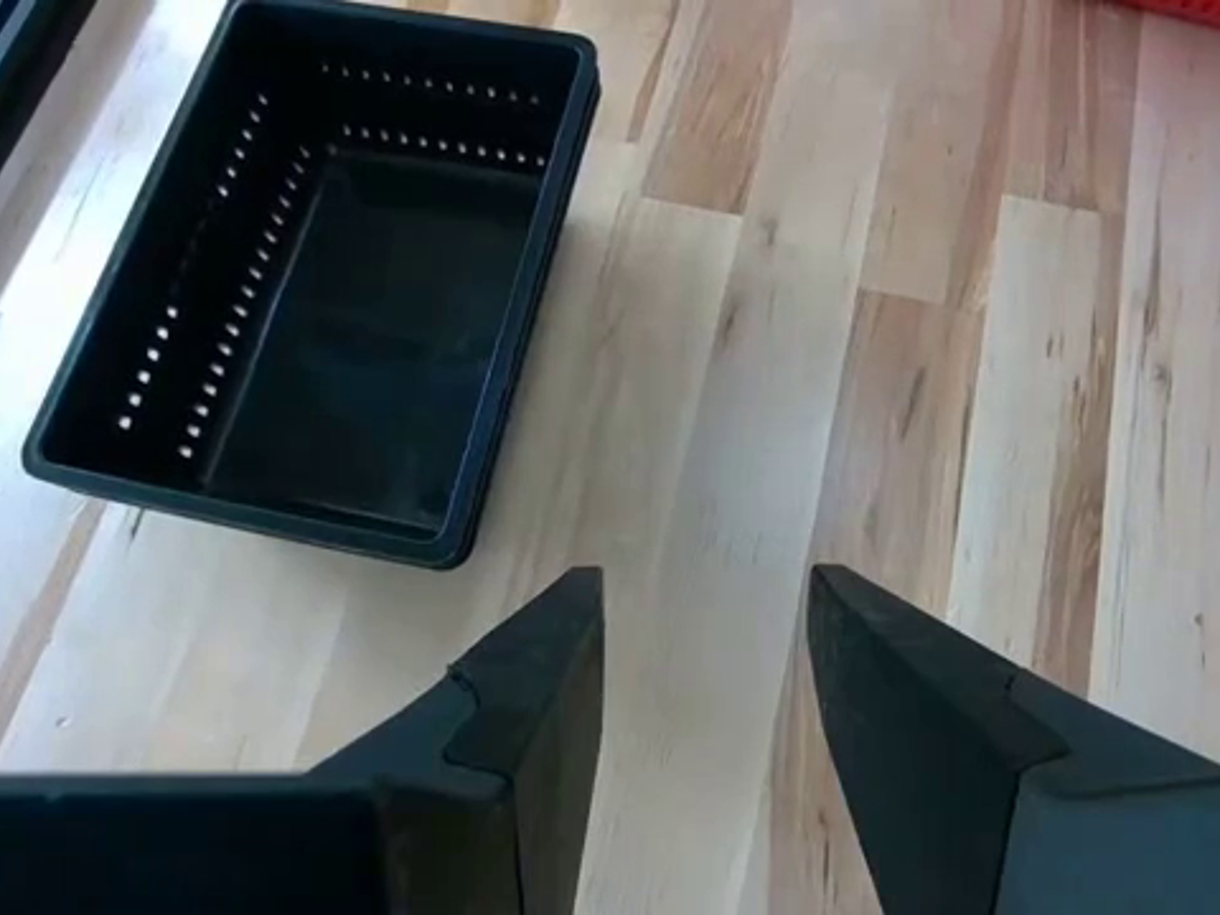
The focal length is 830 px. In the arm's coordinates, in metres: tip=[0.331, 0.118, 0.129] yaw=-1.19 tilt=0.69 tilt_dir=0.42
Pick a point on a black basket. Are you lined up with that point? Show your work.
Black basket: at (275, 405)
Where the gripper would land if lowered straight down: (696, 695)
Gap right in the picture ≈ -0.136 m
Gap up in the picture ≈ 0.092 m
Picture right, in the arm's axes = (cos(yaw), sin(yaw)) = (cos(-1.19), sin(-1.19)) = (0.372, -0.928)
Picture up, in the arm's axes = (-sin(yaw), cos(yaw)) = (0.928, 0.372)
Move = gap right × picture right + gap up × picture up = -0.136 × (0.372, -0.928) + 0.092 × (0.928, 0.372) = (0.035, 0.160) m
New position = tip + move = (0.331, 0.118) + (0.035, 0.160) = (0.366, 0.278) m
Length of the move = √(0.035² + 0.160²) = 0.164 m
Lined up (within 0.02 m)? 0.164 ≥ 0.02, so no
